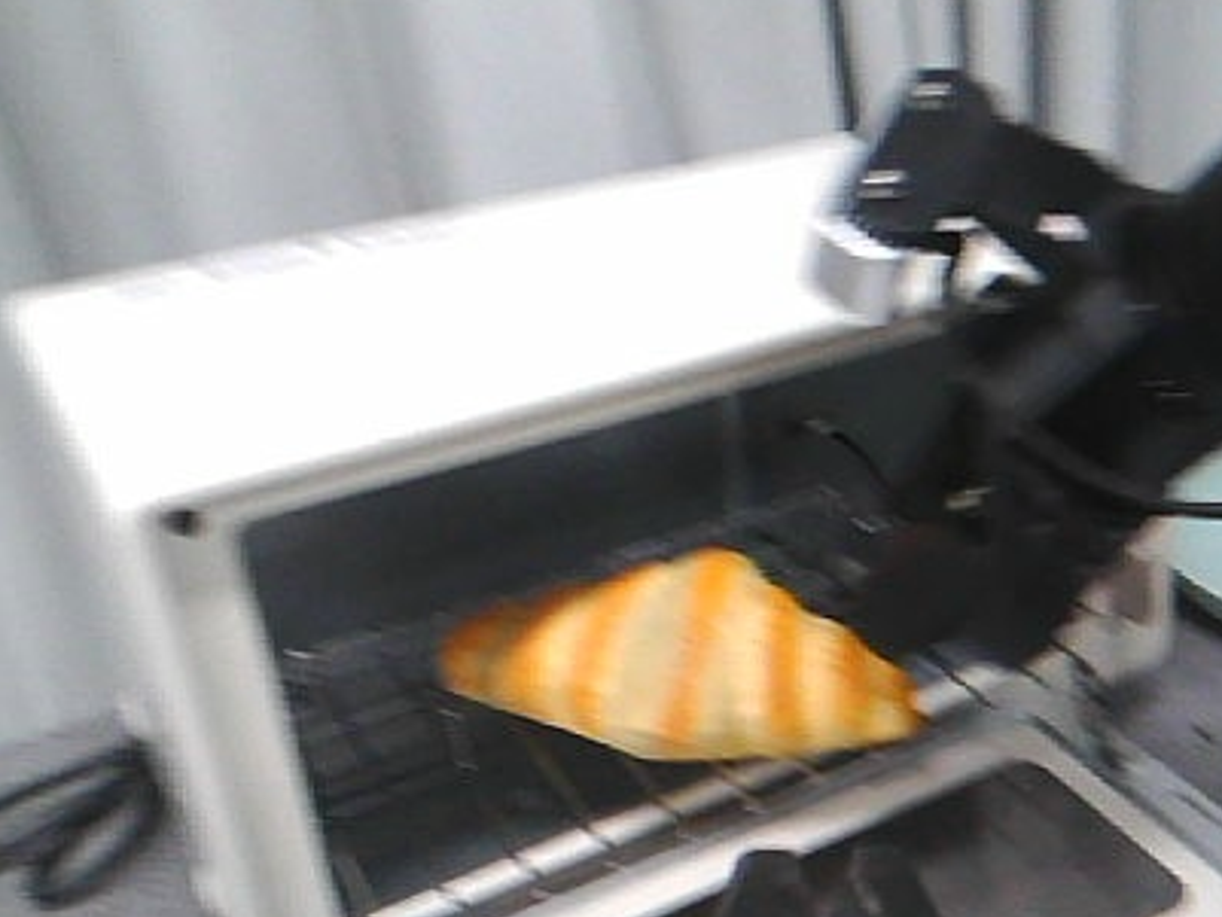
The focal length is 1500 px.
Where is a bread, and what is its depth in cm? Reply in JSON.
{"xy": [674, 659], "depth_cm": 45.2}
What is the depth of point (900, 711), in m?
0.463
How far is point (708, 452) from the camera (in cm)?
65.3
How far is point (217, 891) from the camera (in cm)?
44.1
